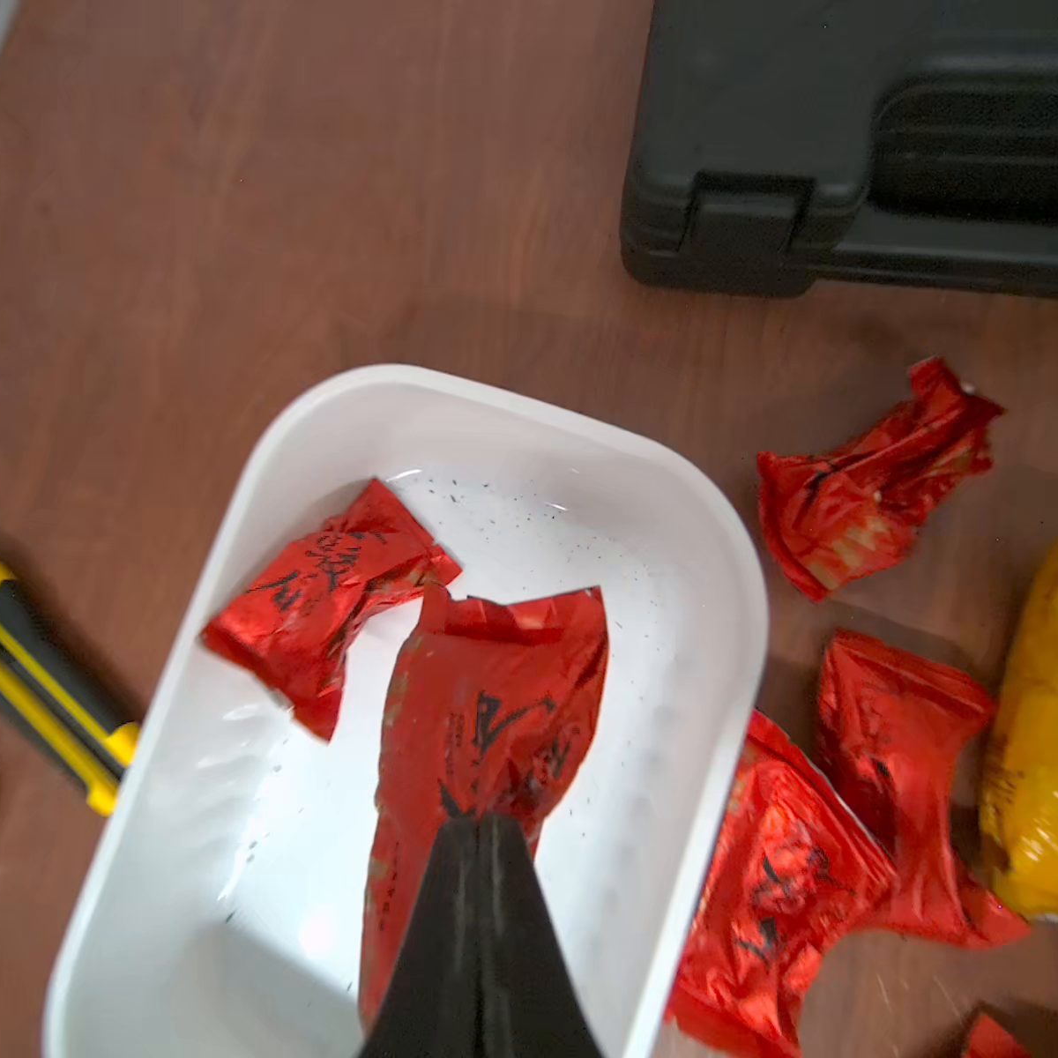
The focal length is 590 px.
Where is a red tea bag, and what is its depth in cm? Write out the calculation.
Pixel: (359, 567)
Endpoints: (266, 685), (408, 511)
Apparent size = √((408 − 266)² + (685 − 511)²) = 225 px
Physical size ≈ 8.0 cm
Depth = focal length × physical size ÷ apparent size = 590 × 8.0 ÷ 225 = 21.0 cm
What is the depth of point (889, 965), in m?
0.20
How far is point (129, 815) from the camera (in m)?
0.18
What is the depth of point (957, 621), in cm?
20.7
